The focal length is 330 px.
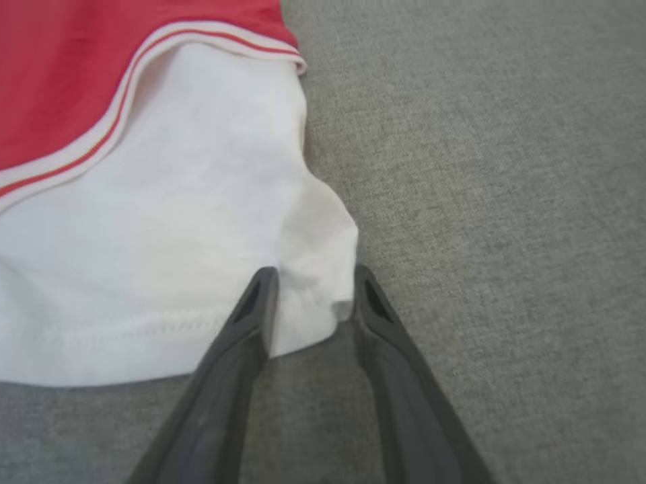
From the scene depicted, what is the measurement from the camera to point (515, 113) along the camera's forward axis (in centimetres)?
11.0

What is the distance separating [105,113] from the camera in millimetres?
110

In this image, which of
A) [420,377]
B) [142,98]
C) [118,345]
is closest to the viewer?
[420,377]

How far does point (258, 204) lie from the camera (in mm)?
94

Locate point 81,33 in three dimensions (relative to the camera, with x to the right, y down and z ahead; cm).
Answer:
(-9.7, -8.4, 12.8)

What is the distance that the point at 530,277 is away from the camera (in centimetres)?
8.9

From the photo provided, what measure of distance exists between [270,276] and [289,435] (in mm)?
40

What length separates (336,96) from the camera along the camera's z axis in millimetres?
120

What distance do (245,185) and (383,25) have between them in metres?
0.101

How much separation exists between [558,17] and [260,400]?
189 mm

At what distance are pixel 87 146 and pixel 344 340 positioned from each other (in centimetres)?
10.3

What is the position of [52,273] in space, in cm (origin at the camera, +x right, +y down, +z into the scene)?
(-7.5, 0.9, 9.0)

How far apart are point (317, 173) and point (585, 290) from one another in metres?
0.082

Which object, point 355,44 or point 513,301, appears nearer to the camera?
point 513,301

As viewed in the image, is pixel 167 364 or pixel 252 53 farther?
pixel 252 53

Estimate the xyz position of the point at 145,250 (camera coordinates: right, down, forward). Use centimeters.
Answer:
(-5.0, 0.2, 9.3)

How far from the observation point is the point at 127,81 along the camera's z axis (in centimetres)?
10.6

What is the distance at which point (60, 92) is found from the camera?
0.117 metres

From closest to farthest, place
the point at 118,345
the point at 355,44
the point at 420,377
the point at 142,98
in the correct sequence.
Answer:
1. the point at 420,377
2. the point at 118,345
3. the point at 142,98
4. the point at 355,44

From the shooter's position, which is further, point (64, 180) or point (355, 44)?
point (355, 44)

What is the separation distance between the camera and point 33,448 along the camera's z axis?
0.263ft

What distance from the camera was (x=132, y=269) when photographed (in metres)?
0.091

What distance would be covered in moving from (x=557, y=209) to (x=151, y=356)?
11.9 centimetres
